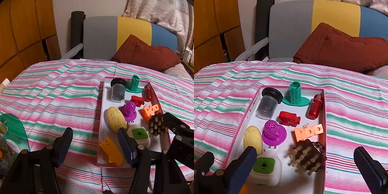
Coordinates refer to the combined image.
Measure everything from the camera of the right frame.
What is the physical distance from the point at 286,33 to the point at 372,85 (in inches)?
31.96

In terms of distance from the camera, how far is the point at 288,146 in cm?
23.4

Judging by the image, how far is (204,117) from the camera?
0.33 meters

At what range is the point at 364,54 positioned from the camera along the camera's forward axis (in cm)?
47.1

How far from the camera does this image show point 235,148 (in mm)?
224

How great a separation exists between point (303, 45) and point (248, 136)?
504 millimetres

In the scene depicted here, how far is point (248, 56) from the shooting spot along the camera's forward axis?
0.77 m

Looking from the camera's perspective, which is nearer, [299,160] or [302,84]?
[299,160]

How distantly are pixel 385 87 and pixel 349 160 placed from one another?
1.174 ft

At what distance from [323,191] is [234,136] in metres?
0.20

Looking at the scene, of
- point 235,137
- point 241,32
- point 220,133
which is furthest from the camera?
point 241,32

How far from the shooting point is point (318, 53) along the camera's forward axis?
54.2cm

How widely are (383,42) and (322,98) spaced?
0.57 m

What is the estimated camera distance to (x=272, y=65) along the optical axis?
51.2cm

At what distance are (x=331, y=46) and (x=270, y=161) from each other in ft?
1.75

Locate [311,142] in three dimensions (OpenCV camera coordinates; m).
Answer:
(0.032, 0.071, 0.177)

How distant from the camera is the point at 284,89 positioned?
1.137 ft

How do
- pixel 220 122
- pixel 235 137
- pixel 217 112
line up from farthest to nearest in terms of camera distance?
1. pixel 217 112
2. pixel 220 122
3. pixel 235 137

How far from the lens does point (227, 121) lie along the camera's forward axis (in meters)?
0.31

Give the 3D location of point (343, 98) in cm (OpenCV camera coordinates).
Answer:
(15.0, 0.2, 32.6)

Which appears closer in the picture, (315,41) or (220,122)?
(220,122)

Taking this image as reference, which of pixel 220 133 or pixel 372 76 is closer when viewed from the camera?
pixel 220 133

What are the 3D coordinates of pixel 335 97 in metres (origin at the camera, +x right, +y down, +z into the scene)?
(0.124, -0.001, 0.324)
